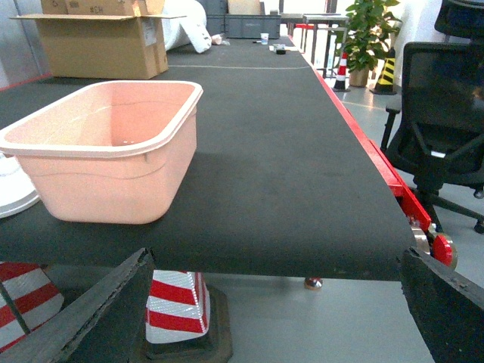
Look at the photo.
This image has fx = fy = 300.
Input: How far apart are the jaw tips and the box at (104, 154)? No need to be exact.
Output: 33 centimetres
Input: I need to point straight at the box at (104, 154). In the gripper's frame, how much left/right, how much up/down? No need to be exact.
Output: 19 centimetres left / 8 centimetres down
